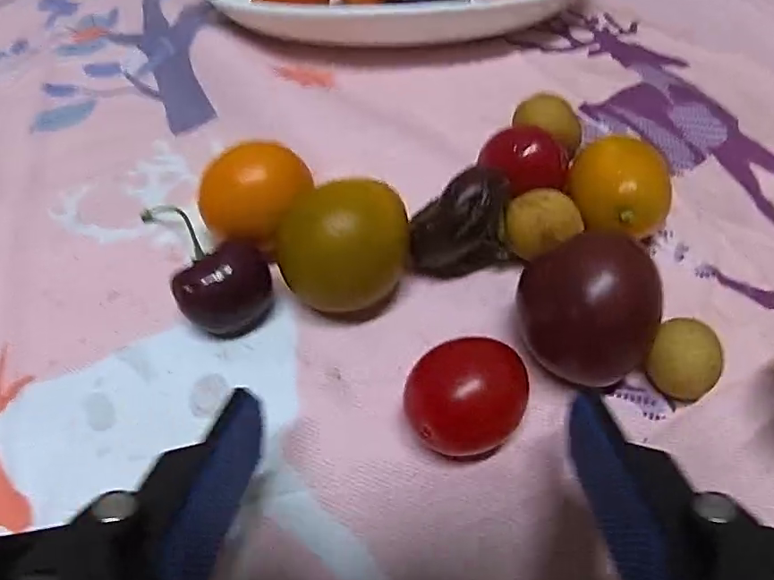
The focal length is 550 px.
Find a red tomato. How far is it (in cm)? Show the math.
Position in the image: (463, 396)
Opposite edges: (403, 398), (528, 398)
Size in the image = 528 - 403 = 125 px
Real size ~ 3.0 cm
Distance = focal length * real size / size in the image = 550 * 3.0 / 125 = 13.2 cm
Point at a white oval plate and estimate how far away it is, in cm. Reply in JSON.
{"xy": [402, 33], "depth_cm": 24.4}
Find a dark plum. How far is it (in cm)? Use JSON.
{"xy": [589, 303], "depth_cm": 12.9}
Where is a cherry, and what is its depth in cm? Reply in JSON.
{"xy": [223, 287], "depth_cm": 15.0}
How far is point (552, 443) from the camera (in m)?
0.136
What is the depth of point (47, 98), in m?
0.258
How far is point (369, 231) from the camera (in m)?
0.152
